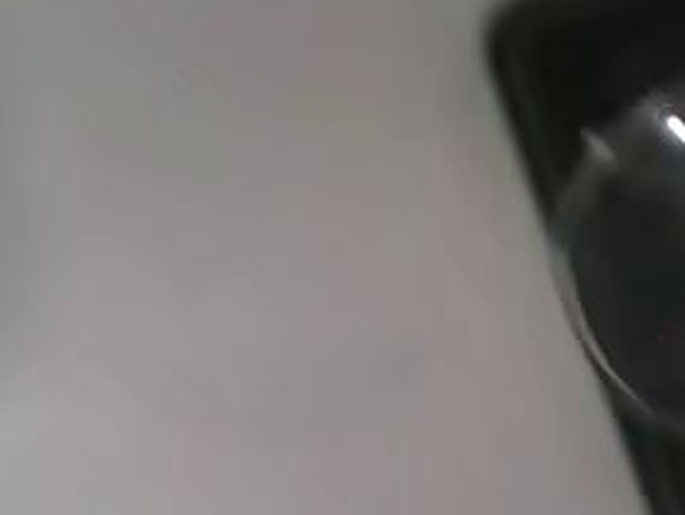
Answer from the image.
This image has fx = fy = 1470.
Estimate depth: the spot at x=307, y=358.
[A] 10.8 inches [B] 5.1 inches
[A]
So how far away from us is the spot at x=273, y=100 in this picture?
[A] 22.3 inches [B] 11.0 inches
[B]
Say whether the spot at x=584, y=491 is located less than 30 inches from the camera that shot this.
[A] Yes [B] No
[A]
